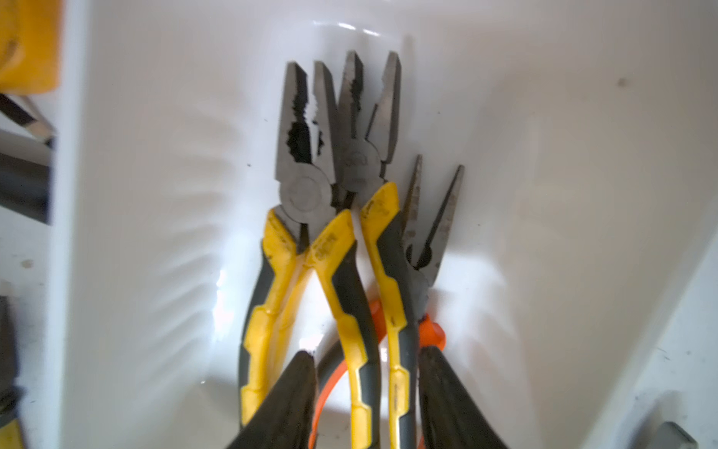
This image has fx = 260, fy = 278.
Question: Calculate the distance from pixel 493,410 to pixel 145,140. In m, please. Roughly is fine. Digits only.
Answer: 0.23

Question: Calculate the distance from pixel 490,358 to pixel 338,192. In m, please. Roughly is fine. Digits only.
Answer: 0.12

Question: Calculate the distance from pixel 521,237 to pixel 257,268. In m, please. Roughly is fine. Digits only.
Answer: 0.14

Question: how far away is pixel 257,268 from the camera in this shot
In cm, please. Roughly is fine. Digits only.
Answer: 14

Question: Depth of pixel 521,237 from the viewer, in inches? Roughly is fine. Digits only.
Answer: 5

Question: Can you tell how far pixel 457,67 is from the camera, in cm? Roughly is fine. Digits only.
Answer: 12

